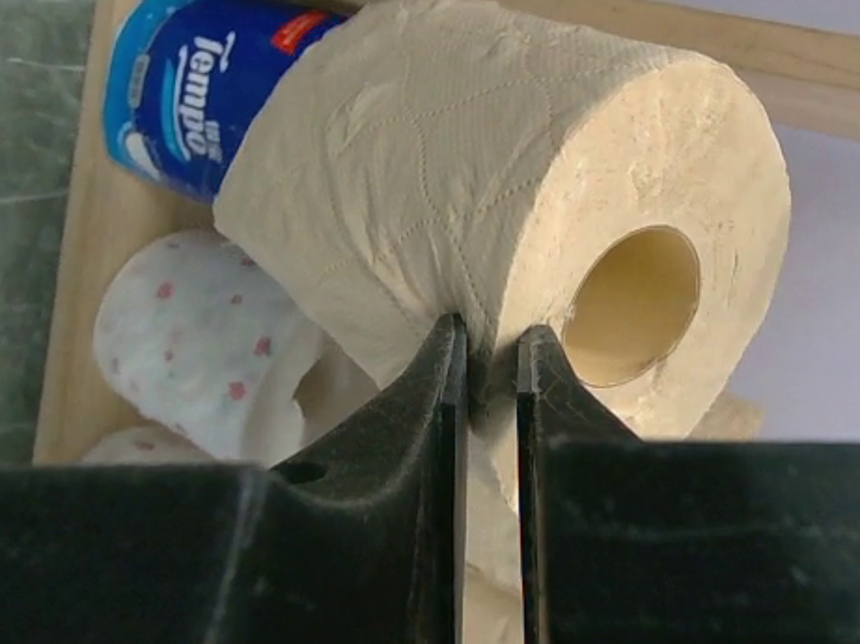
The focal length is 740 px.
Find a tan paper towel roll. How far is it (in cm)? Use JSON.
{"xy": [500, 167], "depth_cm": 13.2}
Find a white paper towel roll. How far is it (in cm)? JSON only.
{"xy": [206, 344], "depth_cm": 35.4}
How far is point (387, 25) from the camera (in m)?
0.163
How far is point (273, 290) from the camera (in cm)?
36.9
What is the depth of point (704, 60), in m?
0.145
